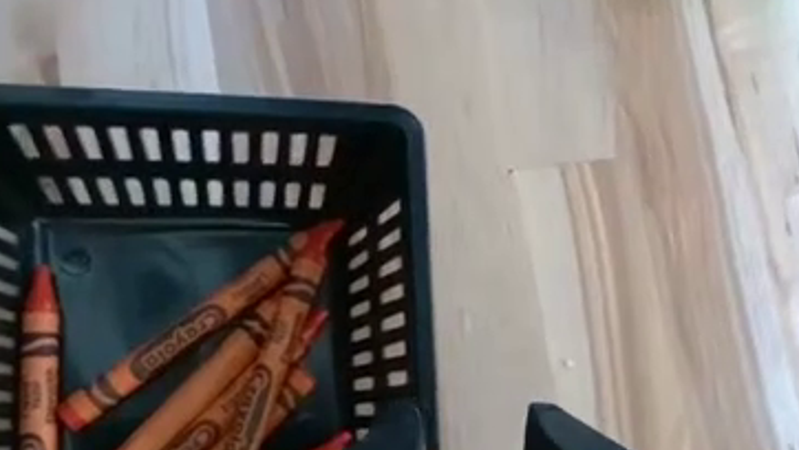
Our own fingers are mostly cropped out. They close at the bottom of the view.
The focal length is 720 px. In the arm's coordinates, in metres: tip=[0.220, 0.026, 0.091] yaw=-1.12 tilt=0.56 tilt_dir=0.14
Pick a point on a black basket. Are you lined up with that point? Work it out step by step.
Black basket: pixel (151, 113)
Where the gripper would land: (385, 433)
Gap right in the image ≈ -0.062 m
Gap up in the image ≈ 0.070 m
Image right, in the arm's axes = (cos(yaw), sin(yaw)) = (cos(-1.12), sin(-1.12)) = (0.436, -0.900)
Image up, in the arm's axes = (-sin(yaw), cos(yaw)) = (0.900, 0.436)
Move = gap right · image right + gap up · image up = -0.062 · (0.436, -0.900) + 0.070 · (0.900, 0.436) = (0.036, 0.086) m
New position = tip + move = (0.220, 0.026) + (0.036, 0.086) = (0.256, 0.112) m
Distance to move = √(0.036² + 0.086²) = 0.093 m
Lined up (within 0.02 m)? 0.093 ≥ 0.02, so no
